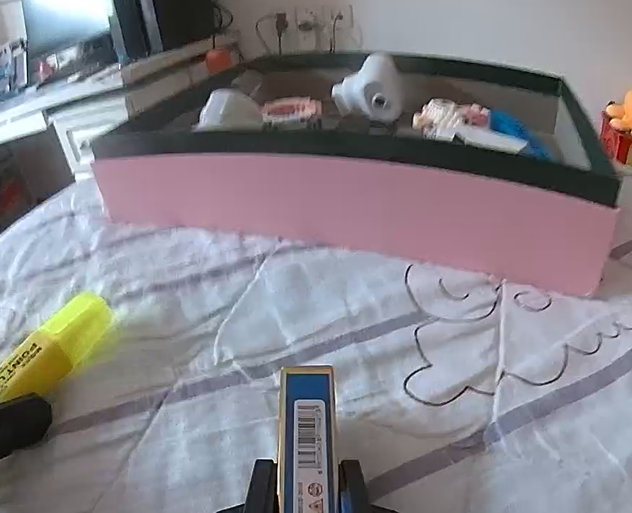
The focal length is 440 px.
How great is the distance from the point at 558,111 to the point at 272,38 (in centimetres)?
114.0

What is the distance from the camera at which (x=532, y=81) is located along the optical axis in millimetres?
326

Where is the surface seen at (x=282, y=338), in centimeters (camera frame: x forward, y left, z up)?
(16.4, 1.2, -3.1)

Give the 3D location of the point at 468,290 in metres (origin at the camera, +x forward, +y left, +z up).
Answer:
(0.180, -0.064, -0.012)

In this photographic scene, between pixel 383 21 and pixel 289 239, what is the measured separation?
115.0 centimetres

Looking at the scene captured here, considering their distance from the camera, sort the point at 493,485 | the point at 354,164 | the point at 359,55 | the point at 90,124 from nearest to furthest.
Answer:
the point at 493,485 < the point at 354,164 < the point at 359,55 < the point at 90,124

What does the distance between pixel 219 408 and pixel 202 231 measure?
0.404 ft

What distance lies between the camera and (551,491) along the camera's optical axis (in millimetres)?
102

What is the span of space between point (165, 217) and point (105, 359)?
0.350 ft

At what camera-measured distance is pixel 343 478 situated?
9.8cm

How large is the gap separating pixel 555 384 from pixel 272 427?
9.9 cm

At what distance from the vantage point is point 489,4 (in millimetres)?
999

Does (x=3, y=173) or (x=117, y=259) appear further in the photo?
(x=3, y=173)

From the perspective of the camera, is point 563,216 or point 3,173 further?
point 3,173

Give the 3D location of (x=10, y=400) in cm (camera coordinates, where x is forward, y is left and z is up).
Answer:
(13.1, 11.4, -4.7)

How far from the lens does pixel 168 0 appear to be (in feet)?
3.350

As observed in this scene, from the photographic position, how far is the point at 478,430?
123mm

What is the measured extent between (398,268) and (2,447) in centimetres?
17.3

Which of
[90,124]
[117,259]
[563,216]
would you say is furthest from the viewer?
[90,124]

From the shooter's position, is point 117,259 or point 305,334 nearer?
point 305,334

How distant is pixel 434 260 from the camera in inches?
7.74

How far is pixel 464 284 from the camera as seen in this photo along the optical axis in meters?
0.182

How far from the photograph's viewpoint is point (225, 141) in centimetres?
20.8
